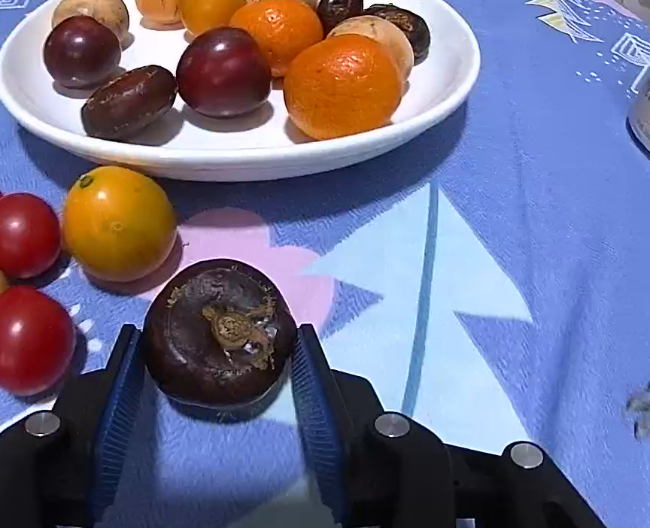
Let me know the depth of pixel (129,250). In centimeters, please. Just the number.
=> 13.1
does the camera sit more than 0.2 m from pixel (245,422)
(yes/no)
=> no
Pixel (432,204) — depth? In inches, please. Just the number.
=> 7.3
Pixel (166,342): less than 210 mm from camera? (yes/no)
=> yes
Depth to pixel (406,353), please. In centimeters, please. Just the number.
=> 14.6
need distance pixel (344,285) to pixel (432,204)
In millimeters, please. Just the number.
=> 56
